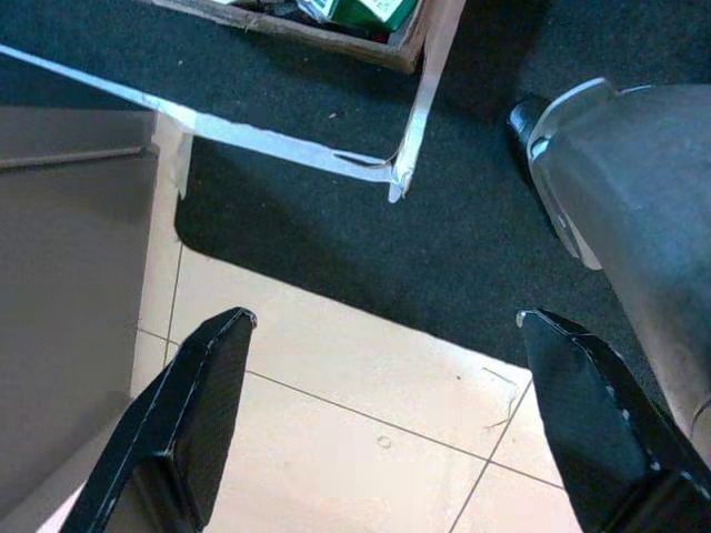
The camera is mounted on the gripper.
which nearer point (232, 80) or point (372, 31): point (372, 31)
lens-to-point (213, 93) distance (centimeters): 61.7
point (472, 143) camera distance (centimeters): 57.2
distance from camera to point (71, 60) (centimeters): 64.0
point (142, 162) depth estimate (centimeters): 62.3
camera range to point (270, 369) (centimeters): 73.3
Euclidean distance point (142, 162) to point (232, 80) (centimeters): 16.8
